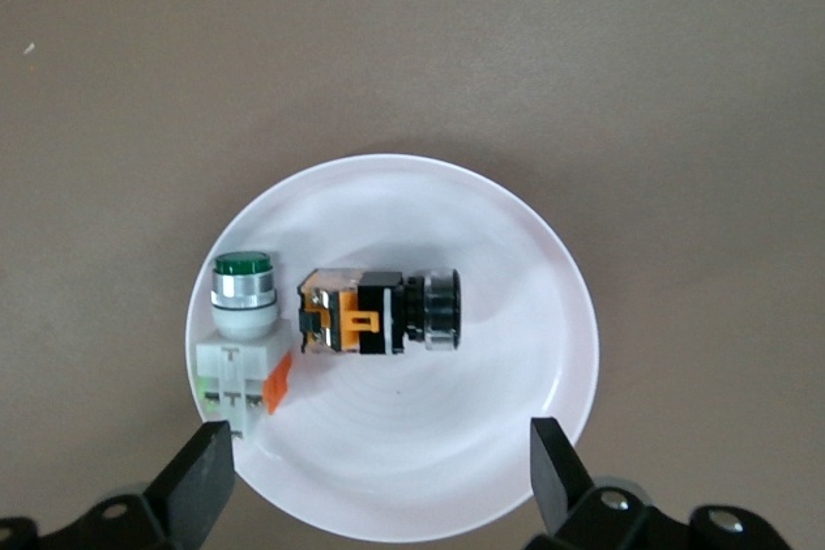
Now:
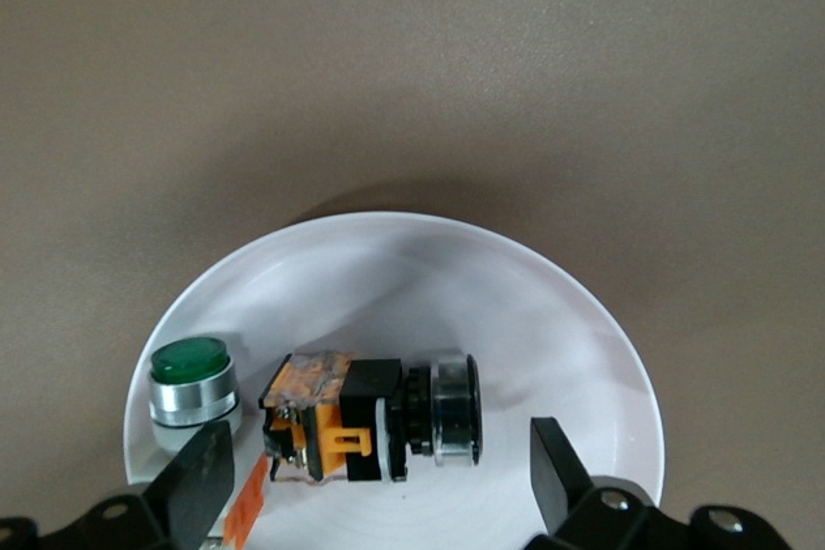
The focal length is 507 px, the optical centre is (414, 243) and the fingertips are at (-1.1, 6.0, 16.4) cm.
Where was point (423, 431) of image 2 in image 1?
[418, 319]
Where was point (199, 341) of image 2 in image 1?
[249, 253]
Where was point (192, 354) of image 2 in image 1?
[245, 258]
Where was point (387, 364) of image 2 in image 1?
[392, 273]
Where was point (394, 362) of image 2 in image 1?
[397, 273]
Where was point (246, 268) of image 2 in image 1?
[287, 198]
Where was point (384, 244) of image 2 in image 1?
[396, 184]
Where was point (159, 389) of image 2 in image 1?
[221, 279]
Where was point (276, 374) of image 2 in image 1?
[308, 276]
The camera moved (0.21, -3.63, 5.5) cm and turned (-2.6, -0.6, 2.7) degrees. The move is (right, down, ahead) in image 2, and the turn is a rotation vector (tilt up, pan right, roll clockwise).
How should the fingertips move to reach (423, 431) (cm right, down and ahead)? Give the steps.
In image 1: (418, 319)
Lens distortion: small
With the camera's turn undone = (418, 319) rotated by (2.6, 0.6, -2.7) degrees = (426, 295)
Shift in y = 295 − 431 = -136 px
Pixels from centre = 295 − 243 = 52 px
Depth = (focal length × move down − pixels from centre × move ahead) / shift = (507 × (-3.63) − 52 × 5.5) / (-136) = (-1840.41 − 286) / (-136) = -2126.41 / (-136) = 15.6 cm
Right of the camera = (x − centre x) × depth / focal length = (423 − 414) × 15.6 / 507 = 0.3 cm
Down from the camera = (y − centre y) × depth / focal length = (431 − 243) × 15.6 / 507 = 5.8 cm
Offset = (right, down, depth) − fingertips = (0.3, 5.8, 15.6) − (-1.1, 6.0, 16.4) = (1.4, -0.2, -0.8) cm
Is that point where the fingertips would close? yes
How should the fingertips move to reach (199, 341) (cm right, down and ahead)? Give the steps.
In image 1: (249, 253)
Lens distortion: small
With the camera's turn undone = (249, 253) rotated by (2.6, 0.6, -2.7) degrees = (255, 238)
Shift in y = 238 − 341 = -103 px
Pixels from centre = 238 − 243 = -5 px
Depth = (focal length × move down − pixels from centre × move ahead) / shift = (507 × (-3.63) − (-5) × 5.5) / (-103) = (-1840.41 − (-27.5)) / (-103) = -1812.91 / (-103) = 17.6 cm
Right of the camera = (x − centre x) × depth / focal length = (199 − 414) × 17.6 / 507 = -7.5 cm
Down from the camera = (y − centre y) × depth / focal length = (341 − 243) × 17.6 / 507 = 3.4 cm
Offset = (right, down, depth) − fingertips = (-7.5, 3.4, 17.6) − (-1.1, 6.0, 16.4) = (-6.4, -2.6, 1.2) cm
Is that point where the fingertips would close? no
